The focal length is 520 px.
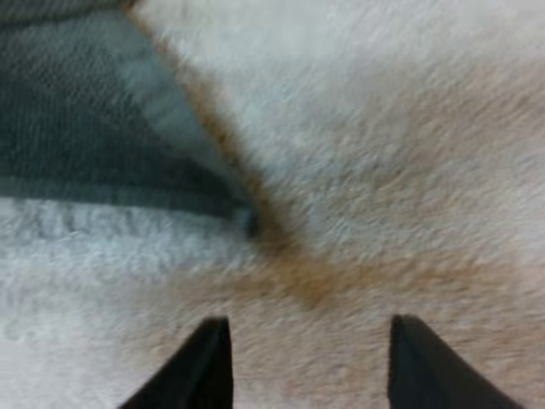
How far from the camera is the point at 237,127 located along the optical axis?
0.18 metres

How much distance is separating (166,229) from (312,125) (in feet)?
0.21

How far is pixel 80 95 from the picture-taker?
0.598 feet

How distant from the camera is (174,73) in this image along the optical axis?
0.603 ft

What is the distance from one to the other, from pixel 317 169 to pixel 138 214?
0.07 m

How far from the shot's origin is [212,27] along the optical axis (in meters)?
0.18

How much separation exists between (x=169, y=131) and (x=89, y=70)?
0.03 m

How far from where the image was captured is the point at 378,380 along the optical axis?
0.18 metres

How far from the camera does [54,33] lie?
18.2 cm

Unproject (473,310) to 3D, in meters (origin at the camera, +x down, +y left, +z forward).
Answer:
(0.035, -0.069, 0.185)

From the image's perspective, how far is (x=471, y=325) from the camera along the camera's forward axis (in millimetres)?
185

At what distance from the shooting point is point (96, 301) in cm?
18.4

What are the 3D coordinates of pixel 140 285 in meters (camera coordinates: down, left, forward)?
(0.026, 0.049, 0.184)

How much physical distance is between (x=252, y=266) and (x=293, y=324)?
0.03 meters

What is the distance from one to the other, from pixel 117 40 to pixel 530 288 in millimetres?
170

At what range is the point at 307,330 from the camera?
0.18m

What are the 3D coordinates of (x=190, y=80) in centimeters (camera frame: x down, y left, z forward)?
(-4.7, 3.1, 18.4)
